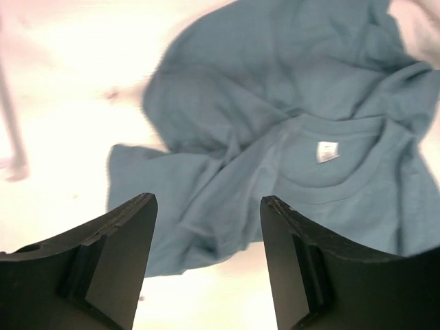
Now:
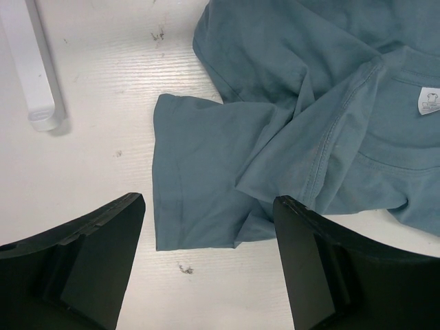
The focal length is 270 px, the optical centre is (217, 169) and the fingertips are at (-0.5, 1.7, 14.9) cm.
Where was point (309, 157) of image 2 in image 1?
[235, 200]
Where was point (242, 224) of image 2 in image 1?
[185, 254]
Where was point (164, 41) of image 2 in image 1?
[117, 100]
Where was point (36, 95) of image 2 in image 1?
out of view
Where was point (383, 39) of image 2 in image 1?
[290, 105]
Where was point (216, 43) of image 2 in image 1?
[161, 107]
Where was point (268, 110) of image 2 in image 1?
[204, 160]
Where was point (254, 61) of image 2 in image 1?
[192, 121]
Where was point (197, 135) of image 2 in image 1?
[146, 180]
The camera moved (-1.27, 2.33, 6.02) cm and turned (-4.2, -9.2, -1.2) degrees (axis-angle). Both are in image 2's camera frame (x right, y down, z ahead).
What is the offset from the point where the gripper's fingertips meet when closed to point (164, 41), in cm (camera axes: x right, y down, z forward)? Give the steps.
In image 1: (117, 100)
Lens distortion: small
Corrected for the turn = (117, 100) rotated by (4.2, 9.2, 1.2) degrees = (164, 80)
Disparity in y = 80 - 41 = 39 px
Pixels from centre = 80 - 169 = -89 px
Depth = (focal length * move down - pixels from centre * move ahead) / disparity = (270 * 2.33 - (-89) * 6.02) / 39 = (629.1 - (-535.78)) / 39 = 1164.88 / 39 = 29.9 cm
Right of the camera = (x - centre x) * depth / focal length = (164 - 217) * 29.9 / 270 = -5.9 cm
Down from the camera = (y - centre y) * depth / focal length = (41 - 169) * 29.9 / 270 = -14.2 cm
Offset = (right, down, depth) - fingertips = (-5.9, -14.2, 29.9) - (-0.5, 1.7, 14.9) = (-5.4, -15.9, 15.0) cm
Between the fingers? no
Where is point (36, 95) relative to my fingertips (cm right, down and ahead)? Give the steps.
In image 1: out of view, so can't triangulate
Depth by eye ≈ 28.1 cm
Right of the camera ≈ -19.1 cm
Down from the camera ≈ -7.8 cm
Offset = (right, down, depth) - fingertips = (-19.1, -7.8, 28.1) - (-0.5, 1.7, 14.9) = (-18.6, -9.5, 13.2) cm
Between the fingers? no
